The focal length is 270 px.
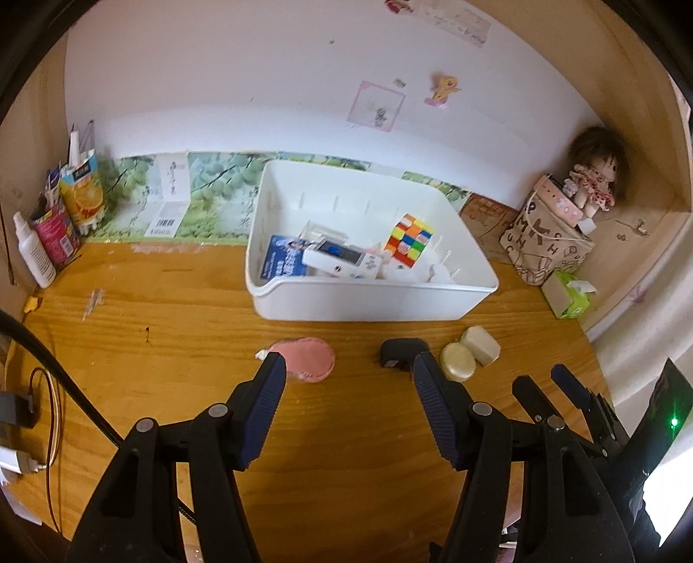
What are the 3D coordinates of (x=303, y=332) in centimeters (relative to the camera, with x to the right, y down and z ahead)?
(-5.0, 5.0, 29.8)

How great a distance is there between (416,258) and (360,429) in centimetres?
26.3

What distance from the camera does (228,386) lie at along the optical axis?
9.27 inches

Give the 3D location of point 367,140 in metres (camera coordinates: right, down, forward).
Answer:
(0.031, -0.232, 0.369)

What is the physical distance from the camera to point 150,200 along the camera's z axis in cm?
36.3

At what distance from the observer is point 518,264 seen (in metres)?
0.51

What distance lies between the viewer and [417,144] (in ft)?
1.25

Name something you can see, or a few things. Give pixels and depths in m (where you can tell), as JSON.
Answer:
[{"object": "beige wedge sponge", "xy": [481, 345], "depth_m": 0.321}, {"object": "round cream puff", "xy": [458, 368], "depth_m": 0.298}, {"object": "spray bottle", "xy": [34, 251]}, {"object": "black plug adapter", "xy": [400, 353], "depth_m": 0.286}, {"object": "blue packet", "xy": [282, 262], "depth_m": 0.309}, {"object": "colourful cube", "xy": [409, 238], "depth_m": 0.381}]

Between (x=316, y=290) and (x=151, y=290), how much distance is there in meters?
0.22

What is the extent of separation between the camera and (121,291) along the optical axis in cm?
25.6

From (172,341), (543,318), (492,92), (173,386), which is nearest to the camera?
(173,386)

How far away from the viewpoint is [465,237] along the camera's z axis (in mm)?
378

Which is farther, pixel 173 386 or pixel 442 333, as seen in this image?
pixel 442 333

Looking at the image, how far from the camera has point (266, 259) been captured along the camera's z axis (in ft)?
1.00

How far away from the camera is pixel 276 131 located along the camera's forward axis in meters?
0.34

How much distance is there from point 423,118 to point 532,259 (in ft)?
1.22

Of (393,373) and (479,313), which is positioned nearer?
(393,373)

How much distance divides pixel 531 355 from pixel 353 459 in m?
0.35
